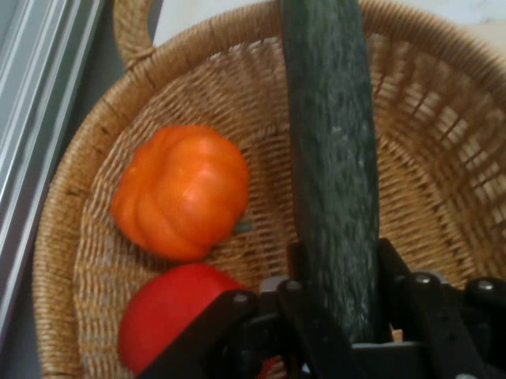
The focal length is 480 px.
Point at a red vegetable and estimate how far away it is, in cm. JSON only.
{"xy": [170, 313], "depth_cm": 22.5}
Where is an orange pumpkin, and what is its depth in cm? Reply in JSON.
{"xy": [180, 192], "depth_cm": 23.5}
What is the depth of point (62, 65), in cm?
34.5
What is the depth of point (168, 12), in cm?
37.5
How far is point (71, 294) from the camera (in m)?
0.253
